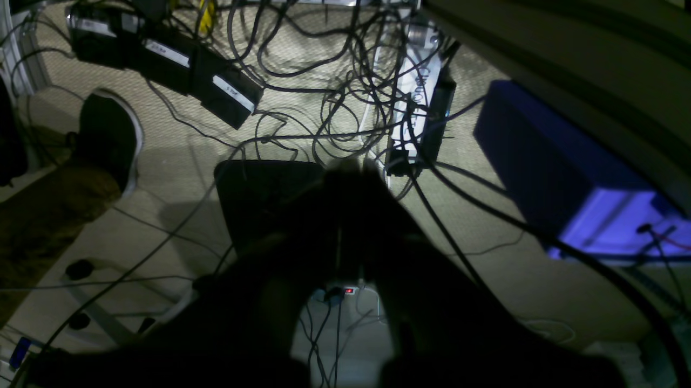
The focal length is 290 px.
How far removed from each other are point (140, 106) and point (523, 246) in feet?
2.86

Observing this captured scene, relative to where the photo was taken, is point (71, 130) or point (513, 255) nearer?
point (71, 130)

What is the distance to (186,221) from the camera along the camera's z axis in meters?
0.70

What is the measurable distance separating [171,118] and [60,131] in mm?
240

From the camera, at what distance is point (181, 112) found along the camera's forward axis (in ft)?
1.76

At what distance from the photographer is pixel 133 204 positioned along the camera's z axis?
2.258 feet

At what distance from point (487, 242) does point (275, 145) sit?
1.764 ft

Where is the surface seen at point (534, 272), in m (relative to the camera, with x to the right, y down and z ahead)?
(0.475, 0.198, 0.755)

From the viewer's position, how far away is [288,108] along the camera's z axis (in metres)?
0.52

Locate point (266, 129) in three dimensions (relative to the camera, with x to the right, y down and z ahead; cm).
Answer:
(-15.8, -12.7, 55.4)

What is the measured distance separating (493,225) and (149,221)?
2.700 feet

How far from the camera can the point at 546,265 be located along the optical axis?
29.06 inches

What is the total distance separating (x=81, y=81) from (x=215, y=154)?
0.822ft

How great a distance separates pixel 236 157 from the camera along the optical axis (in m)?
0.58

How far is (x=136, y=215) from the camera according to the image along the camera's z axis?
0.71 metres

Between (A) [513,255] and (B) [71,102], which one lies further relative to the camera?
(A) [513,255]

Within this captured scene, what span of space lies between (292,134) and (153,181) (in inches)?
13.77

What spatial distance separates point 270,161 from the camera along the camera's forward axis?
1.899 ft

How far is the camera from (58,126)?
565 millimetres

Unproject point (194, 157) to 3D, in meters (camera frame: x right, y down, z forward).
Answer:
(-0.319, -0.081, 0.598)
